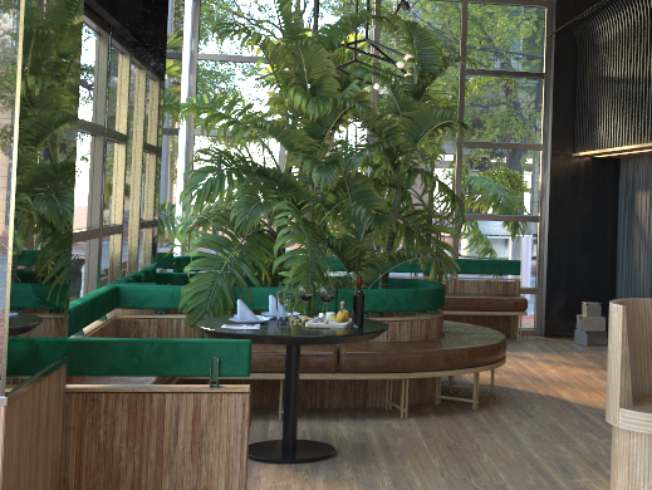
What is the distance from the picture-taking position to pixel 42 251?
4.59 meters

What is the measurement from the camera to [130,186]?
8.11 meters

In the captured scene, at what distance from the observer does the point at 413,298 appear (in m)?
8.17

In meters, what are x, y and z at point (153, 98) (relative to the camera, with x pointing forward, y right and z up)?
(8.07, -1.19, 1.03)

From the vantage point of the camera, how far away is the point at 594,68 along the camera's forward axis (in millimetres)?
11412

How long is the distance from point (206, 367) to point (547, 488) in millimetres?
1975

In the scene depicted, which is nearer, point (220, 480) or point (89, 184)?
point (220, 480)

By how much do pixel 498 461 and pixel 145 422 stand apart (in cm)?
226

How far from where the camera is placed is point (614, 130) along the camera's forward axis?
10.6 meters

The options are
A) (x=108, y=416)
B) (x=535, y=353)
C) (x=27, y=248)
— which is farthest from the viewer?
(x=535, y=353)

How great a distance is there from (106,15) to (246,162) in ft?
5.32

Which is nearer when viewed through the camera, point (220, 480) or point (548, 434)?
point (220, 480)

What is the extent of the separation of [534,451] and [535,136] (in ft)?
20.6

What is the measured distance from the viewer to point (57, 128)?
4.72 m

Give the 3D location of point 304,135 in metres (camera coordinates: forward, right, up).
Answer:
(8.43, -0.15, 0.82)

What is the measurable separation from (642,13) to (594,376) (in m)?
3.29

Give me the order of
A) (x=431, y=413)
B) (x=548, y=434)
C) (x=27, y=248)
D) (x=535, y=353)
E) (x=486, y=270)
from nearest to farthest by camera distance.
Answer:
(x=27, y=248) → (x=548, y=434) → (x=431, y=413) → (x=535, y=353) → (x=486, y=270)

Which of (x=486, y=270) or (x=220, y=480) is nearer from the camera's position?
(x=220, y=480)

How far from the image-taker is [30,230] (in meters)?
4.38

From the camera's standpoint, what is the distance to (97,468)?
204 inches

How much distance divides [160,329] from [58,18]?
3.73 m

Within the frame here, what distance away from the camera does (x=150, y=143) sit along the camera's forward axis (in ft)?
26.5

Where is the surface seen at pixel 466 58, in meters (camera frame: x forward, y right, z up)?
(8.68, 1.10, 1.47)
